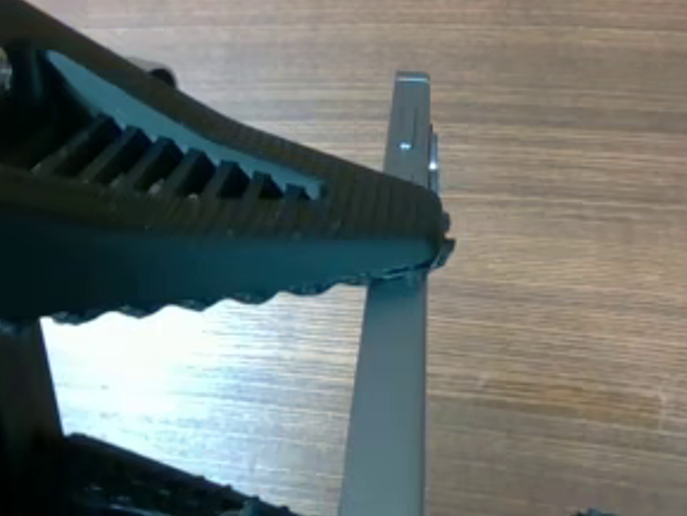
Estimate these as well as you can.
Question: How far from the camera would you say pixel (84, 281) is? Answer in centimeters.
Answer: 8.9 cm

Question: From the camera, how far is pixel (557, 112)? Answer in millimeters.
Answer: 423 mm

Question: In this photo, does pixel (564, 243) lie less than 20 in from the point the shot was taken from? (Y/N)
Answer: Y

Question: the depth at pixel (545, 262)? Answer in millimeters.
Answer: 397 mm

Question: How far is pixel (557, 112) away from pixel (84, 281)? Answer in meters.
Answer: 0.375 m

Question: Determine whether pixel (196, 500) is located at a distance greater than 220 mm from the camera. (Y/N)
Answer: N

